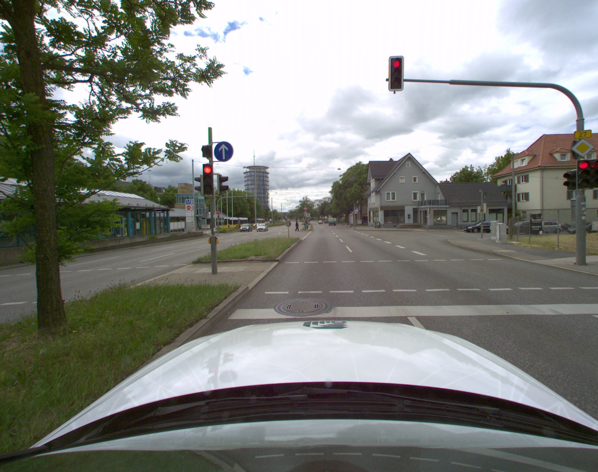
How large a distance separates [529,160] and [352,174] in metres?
32.2

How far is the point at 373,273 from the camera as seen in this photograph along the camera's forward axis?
7.55 meters

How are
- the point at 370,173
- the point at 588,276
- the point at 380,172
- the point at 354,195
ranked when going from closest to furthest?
1. the point at 588,276
2. the point at 380,172
3. the point at 370,173
4. the point at 354,195

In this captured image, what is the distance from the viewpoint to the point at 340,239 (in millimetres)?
20569

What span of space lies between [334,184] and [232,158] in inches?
2168

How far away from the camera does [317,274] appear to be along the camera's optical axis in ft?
25.3

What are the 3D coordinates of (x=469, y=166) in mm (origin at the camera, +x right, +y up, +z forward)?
(32193, 12965, 46857)

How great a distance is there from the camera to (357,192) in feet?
186

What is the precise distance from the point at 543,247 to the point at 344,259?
9.22m

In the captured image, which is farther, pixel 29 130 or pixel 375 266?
pixel 375 266

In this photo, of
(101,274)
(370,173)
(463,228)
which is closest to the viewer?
(101,274)

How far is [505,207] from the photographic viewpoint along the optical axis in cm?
3679

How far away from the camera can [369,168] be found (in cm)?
4792

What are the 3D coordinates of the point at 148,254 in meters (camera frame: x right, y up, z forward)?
(-8.29, -0.98, 15.84)

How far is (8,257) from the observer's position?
13803 millimetres

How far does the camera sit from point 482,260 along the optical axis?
940 cm

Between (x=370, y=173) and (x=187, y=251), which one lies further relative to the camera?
(x=370, y=173)

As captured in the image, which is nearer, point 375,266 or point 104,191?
point 104,191

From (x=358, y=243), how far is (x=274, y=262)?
30.1 ft

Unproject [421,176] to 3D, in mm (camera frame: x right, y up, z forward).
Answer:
(20204, 9628, 41460)

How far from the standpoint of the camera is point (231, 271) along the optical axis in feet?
27.6

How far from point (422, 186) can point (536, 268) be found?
37274 millimetres

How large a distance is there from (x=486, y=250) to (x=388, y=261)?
542 centimetres
